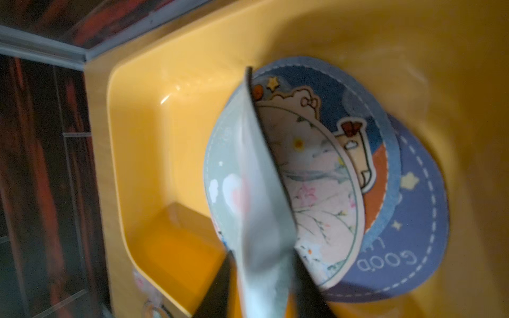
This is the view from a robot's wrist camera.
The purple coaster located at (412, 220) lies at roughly 0.125 m from the camera.
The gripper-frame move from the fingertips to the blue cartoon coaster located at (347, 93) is 0.069 m to the right, 0.068 m up and 0.080 m forward.
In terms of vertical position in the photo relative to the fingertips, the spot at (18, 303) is further down.
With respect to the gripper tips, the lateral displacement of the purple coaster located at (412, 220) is 0.110 m to the right.
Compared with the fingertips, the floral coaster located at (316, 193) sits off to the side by 0.052 m to the right.
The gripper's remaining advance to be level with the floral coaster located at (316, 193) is 0.061 m.
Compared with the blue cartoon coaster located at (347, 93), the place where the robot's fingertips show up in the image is lower.
